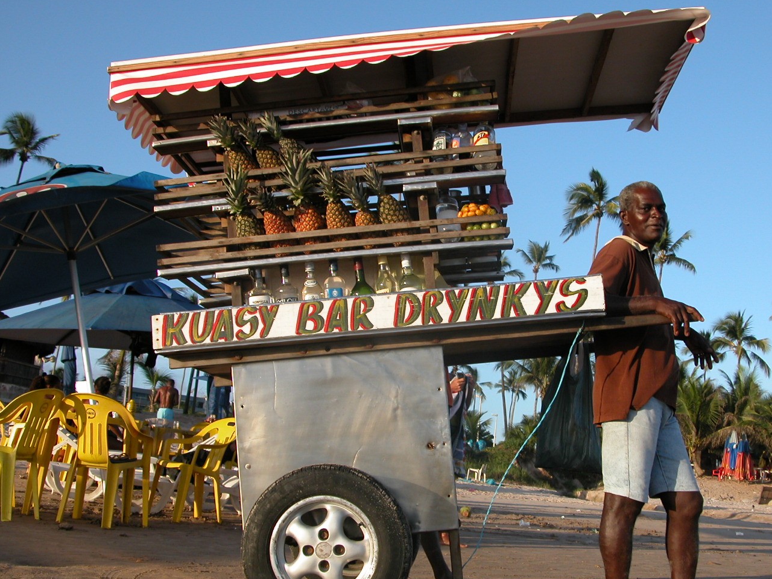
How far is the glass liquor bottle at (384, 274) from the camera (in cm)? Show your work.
Endpoints: (385, 255), (385, 293)
Actual size ≈ 20.3 cm
Size in the image = 293 − 255 = 38 px
Focal length ≈ 800 px
Depth = focal length × actual size / size in the image = 800 × 20.3 / 38 = 427.4 cm
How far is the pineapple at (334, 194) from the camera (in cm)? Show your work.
Endpoints: (322, 161), (335, 228)
Actual size ≈ 36.4 cm
Size in the image = √((335 − 322)² + (228 − 161)²) = 68 px
Depth = focal length × actual size / size in the image = 800 × 36.4 / 68 = 428.2 cm
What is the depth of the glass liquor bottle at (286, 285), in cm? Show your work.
Endpoints: (284, 264), (287, 302)
Actual size ≈ 20.6 cm
Size in the image = √((287 − 284)² + (302 − 264)²) = 38 px
Depth = focal length × actual size / size in the image = 800 × 20.6 / 38 = 433.7 cm
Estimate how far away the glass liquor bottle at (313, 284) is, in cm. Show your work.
Endpoints: (308, 261), (313, 300)
Actual size ≈ 20.2 cm
Size in the image = √((313 − 308)² + (300 − 261)²) = 39 px
Depth = focal length × actual size / size in the image = 800 × 20.2 / 39 = 414.4 cm
